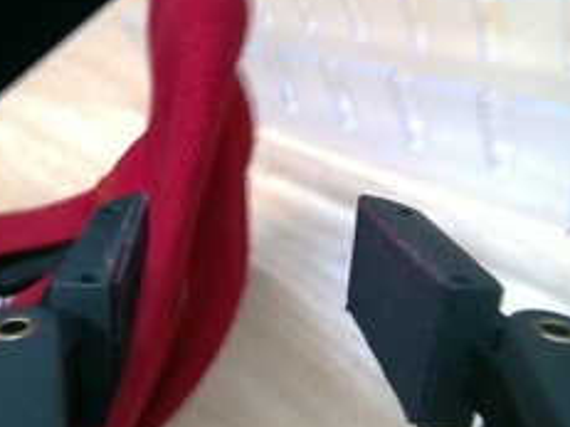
Would the point at (512,53) be more than 10 centimetres from the camera in this shot? yes
depth of the point at (368,307) Relative to the camera, the point at (368,307) sits at a depth of 10.3 centimetres.
Work out how far the point at (275,67) is from the camera's viewpoint. By my estimate, the point at (275,67) is 29.0 centimetres from the camera.
I'd like to know which is nearer the camera: the point at (376,252) or the point at (383,92). Between the point at (376,252) and the point at (383,92), the one more in the foreground is the point at (376,252).
